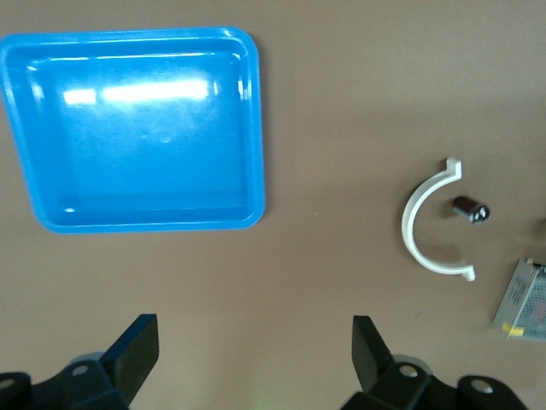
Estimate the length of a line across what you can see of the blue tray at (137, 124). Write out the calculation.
Physical size: about 33.1 cm
Edges: (13, 135), (260, 126)
Size in pixels = sqrt((260 - 13)^2 + (135 - 126)^2) = 247 px
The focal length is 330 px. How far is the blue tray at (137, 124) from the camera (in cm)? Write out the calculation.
Depth = focal length * physical size / size in pixels = 330 * 33.1 / 247 = 44.2 cm
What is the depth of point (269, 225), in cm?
51.4
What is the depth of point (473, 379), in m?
0.099
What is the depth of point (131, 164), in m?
0.480
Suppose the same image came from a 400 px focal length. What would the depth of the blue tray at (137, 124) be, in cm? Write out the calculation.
Depth = focal length * physical size / size in pixels = 400 * 33.1 / 247 = 53.6 cm
